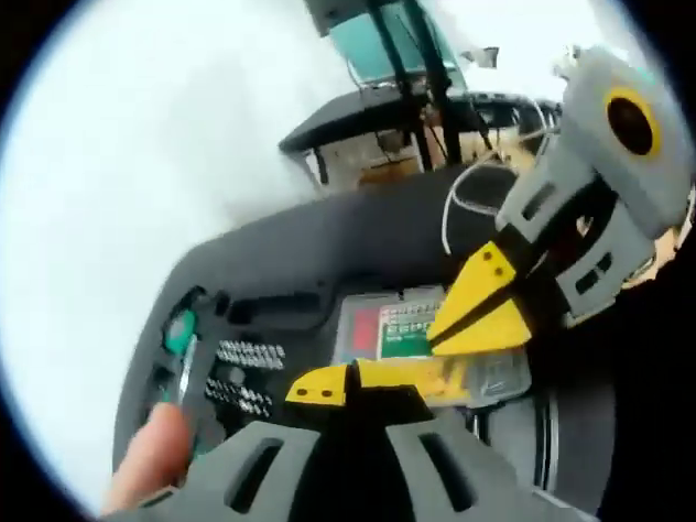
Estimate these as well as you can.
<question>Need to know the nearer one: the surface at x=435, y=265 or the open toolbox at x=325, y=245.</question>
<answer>The surface at x=435, y=265</answer>
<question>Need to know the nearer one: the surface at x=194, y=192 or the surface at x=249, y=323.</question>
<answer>The surface at x=249, y=323</answer>
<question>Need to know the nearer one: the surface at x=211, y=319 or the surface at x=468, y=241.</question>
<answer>The surface at x=468, y=241</answer>
